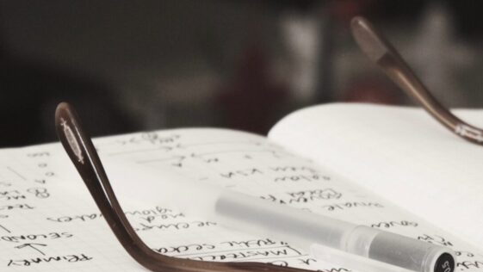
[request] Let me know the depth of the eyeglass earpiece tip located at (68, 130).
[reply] 48.4 centimetres
